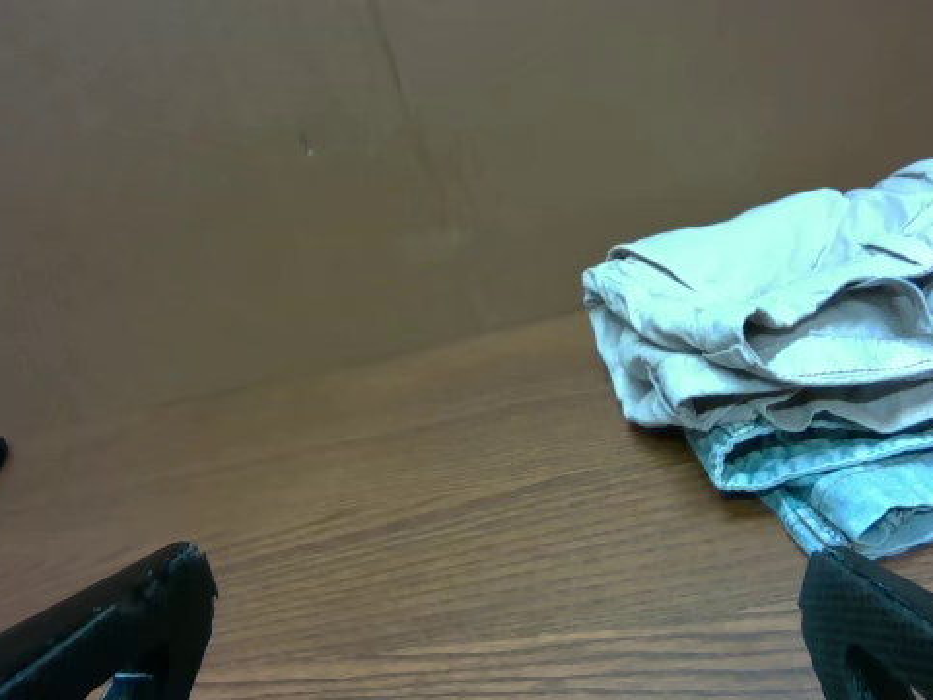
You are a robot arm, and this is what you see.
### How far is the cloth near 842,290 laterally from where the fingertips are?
0.177 meters to the right

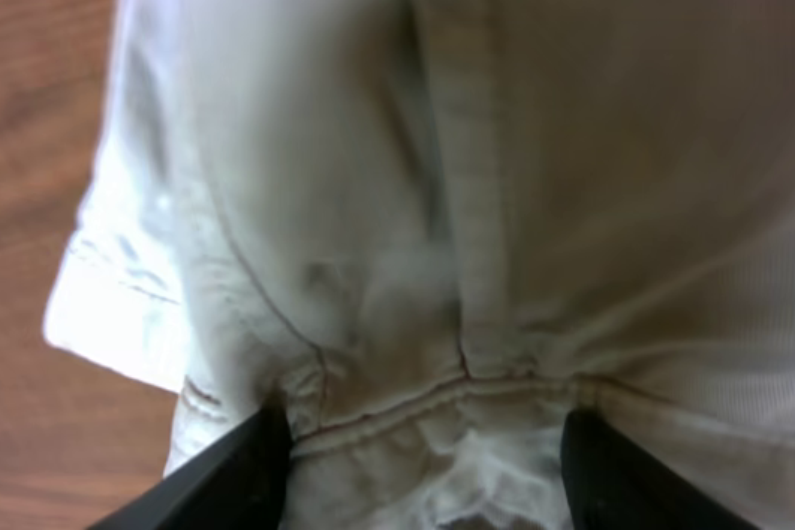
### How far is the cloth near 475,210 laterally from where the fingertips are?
0.011 meters to the right

